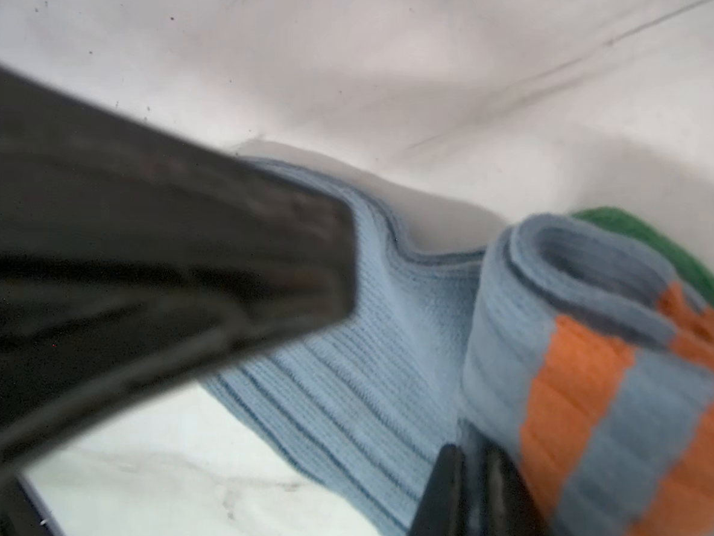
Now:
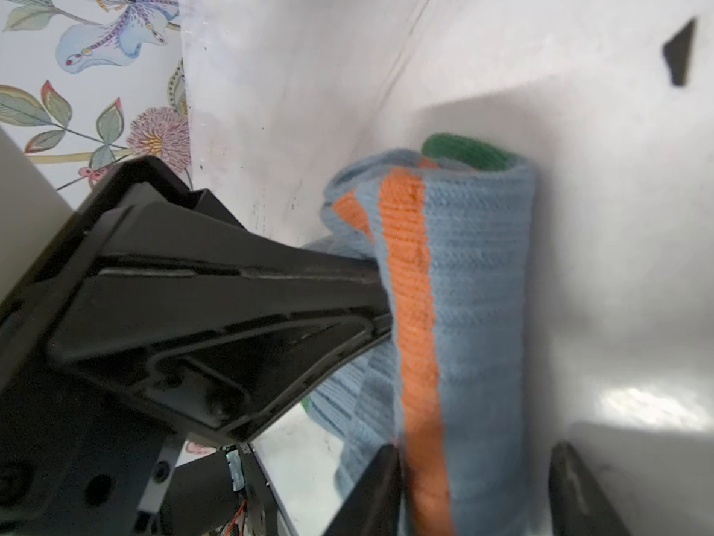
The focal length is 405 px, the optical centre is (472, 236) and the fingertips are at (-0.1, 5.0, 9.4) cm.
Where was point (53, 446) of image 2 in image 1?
out of view
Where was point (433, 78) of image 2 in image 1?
[642, 125]
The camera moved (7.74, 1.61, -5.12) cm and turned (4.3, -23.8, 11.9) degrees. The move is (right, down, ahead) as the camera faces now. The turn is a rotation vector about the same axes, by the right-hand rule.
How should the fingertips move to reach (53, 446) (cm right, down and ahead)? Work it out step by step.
In image 1: out of view, so can't triangulate
Depth ~ 9.0 cm
Right of the camera ~ -9.3 cm
Down from the camera ~ 4.4 cm
Offset = (right, down, depth) - fingertips = (-9.3, 4.4, 9.0) - (-0.1, 5.0, 9.4) = (-9.2, -0.6, -0.4) cm
Between the fingers? no
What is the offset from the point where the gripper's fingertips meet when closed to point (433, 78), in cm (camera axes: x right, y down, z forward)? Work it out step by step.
In image 1: (642, 125)
Lens distortion: small
With the camera's turn undone = (642, 125) rotated by (-4.3, 23.8, -11.9) degrees = (853, 66)
Shift in x = 853 - 433 = 420 px
Pixels from centre = 853 - 472 = 381 px
Depth = (focal length * move right - pixels from centre * move ahead) / shift = (405 * 7.74 - 381 * (-5.12)) / 420 = (3134.7 - (-1950.72)) / 420 = 5085.42 / 420 = 12.1 cm
Right of the camera ~ -1.1 cm
Down from the camera ~ -4.4 cm
Offset = (right, down, depth) - fingertips = (-1.1, -4.4, 12.1) - (-0.1, 5.0, 9.4) = (-1.0, -9.4, 2.7) cm
Between the fingers? no
